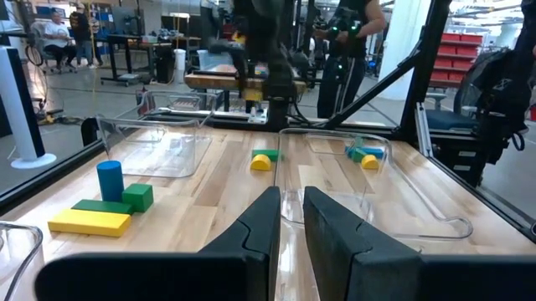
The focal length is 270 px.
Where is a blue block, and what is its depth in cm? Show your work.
Position in the image: (109, 167)
Edges: (108, 161), (114, 201)
Size in pixels = sqrt((114 - 108)^2 + (201 - 161)^2) = 40 px
Actual size ≈ 5.7 cm
Distance = focal length * actual size / size in pixels = 270 * 5.7 / 40 = 38.5 cm
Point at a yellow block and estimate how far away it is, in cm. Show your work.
Position in the image: (82, 221)
Edges: (52, 219), (128, 226)
Size in pixels = sqrt((128 - 52)^2 + (226 - 219)^2) = 76 px
Actual size ≈ 9.0 cm
Distance = focal length * actual size / size in pixels = 270 * 9.0 / 76 = 32.0 cm
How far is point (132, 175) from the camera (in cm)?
47.3
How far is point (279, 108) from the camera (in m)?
0.730
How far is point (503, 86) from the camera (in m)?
0.717
